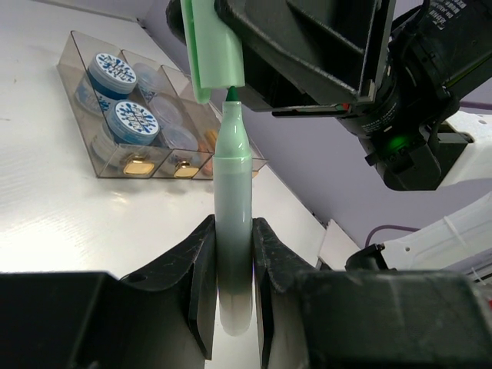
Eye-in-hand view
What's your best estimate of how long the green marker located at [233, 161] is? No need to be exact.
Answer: about 0.10 m
